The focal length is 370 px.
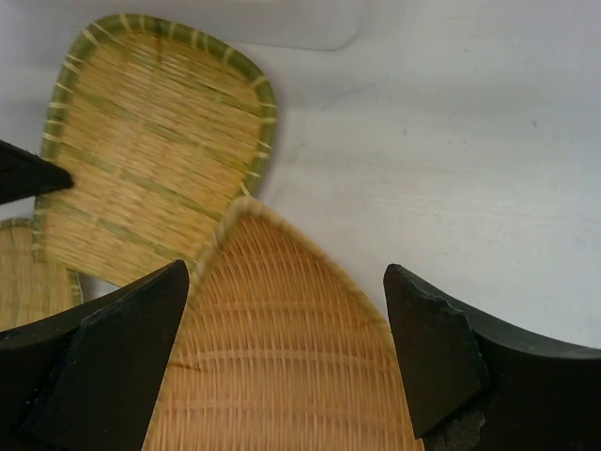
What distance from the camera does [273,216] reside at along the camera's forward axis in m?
0.228

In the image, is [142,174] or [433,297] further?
[142,174]

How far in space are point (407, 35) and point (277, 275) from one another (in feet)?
0.652

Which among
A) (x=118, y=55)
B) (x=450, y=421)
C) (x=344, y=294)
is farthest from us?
(x=118, y=55)

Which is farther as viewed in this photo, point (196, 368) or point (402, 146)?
point (196, 368)

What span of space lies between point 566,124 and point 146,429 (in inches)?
11.00

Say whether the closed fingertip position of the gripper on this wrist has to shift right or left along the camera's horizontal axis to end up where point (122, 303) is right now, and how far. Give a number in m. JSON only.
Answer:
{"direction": "left", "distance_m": 0.041}

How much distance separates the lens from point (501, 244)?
0.240 meters

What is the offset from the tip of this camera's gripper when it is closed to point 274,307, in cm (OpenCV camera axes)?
(-1.3, 4.0, 12.3)

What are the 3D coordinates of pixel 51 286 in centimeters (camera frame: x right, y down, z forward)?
(-24.3, 5.3, 35.4)

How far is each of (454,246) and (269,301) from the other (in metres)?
0.135

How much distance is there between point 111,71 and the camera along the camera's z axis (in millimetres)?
287

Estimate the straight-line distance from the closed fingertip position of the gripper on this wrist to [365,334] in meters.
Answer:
0.116

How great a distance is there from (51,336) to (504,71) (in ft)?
0.934

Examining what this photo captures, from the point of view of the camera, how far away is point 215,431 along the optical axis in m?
0.283

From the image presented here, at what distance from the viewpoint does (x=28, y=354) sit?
0.207 feet

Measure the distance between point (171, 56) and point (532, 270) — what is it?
0.305 meters

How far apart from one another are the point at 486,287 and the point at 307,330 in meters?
0.126

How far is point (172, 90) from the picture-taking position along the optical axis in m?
0.301

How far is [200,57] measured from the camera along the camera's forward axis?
284 mm

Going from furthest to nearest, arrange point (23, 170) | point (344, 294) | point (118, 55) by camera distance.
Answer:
1. point (118, 55)
2. point (23, 170)
3. point (344, 294)

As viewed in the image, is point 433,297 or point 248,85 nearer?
point 433,297

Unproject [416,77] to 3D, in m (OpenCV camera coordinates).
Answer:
(0.083, -0.111, 0.263)

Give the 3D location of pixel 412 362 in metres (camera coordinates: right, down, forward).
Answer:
(0.035, 0.041, 0.115)

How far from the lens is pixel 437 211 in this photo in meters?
0.254

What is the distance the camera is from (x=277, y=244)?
24.4 cm

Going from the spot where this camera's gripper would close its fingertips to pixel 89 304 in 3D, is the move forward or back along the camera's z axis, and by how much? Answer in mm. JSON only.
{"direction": "back", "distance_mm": 52}
